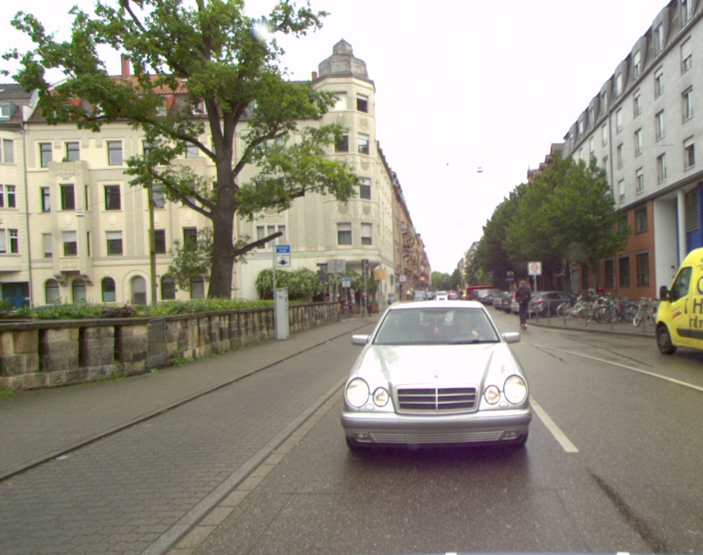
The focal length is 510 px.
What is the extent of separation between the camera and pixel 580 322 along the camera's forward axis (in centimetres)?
1938

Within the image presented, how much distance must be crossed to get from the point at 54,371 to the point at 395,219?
56.8 metres

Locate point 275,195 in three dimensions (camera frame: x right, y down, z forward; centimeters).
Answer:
(-330, -399, 2664)

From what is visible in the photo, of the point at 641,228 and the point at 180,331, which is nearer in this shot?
the point at 180,331

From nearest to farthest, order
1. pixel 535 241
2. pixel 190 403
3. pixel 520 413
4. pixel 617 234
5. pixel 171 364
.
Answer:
pixel 520 413, pixel 190 403, pixel 171 364, pixel 617 234, pixel 535 241

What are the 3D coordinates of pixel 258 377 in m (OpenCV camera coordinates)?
(-1.73, 2.06, 10.94)

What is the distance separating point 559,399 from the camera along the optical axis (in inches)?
283

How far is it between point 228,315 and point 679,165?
26.8 meters

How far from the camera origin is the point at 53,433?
22.8 feet

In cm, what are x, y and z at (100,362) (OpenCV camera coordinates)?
(-419, 152, 996)

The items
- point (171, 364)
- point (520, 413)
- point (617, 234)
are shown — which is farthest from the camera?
point (617, 234)

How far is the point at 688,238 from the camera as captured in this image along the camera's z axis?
27565 millimetres

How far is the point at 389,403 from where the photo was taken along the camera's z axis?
431 centimetres

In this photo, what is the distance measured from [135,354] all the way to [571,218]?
29924 millimetres

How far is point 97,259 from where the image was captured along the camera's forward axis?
1785 inches

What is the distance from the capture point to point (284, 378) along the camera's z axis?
10.6m

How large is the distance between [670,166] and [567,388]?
27073mm

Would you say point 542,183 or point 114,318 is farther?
point 542,183

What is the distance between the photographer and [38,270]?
152 feet

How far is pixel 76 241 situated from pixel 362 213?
22.2 m

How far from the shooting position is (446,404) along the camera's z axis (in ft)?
13.8

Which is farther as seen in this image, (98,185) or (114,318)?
(98,185)

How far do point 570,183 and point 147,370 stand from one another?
3062 centimetres
